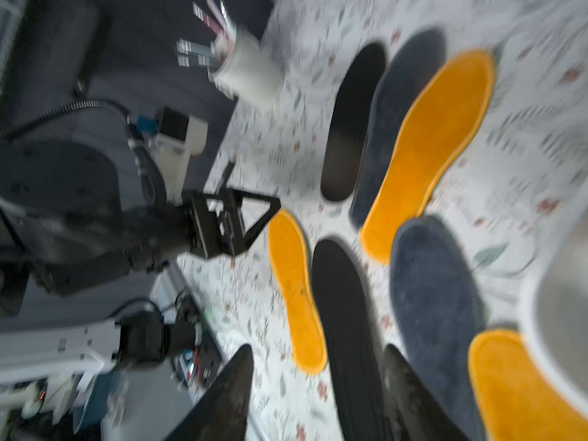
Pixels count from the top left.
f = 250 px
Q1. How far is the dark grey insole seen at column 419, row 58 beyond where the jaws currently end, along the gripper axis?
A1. 295 millimeters

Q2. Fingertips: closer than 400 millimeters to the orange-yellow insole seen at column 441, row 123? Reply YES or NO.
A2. YES

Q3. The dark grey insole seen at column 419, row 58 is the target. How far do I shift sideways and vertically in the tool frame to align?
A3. 122 millimeters to the right, then 114 millimeters up

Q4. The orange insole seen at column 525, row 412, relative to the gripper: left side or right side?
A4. Right

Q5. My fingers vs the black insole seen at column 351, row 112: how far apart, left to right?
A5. 44 millimeters to the right

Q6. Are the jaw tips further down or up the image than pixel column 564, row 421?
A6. Up

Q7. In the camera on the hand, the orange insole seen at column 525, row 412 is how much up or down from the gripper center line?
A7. 121 millimeters down

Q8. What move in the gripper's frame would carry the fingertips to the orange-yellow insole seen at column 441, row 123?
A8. 132 millimeters to the right, then 52 millimeters up, then 223 millimeters forward

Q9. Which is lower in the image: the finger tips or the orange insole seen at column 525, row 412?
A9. The orange insole seen at column 525, row 412

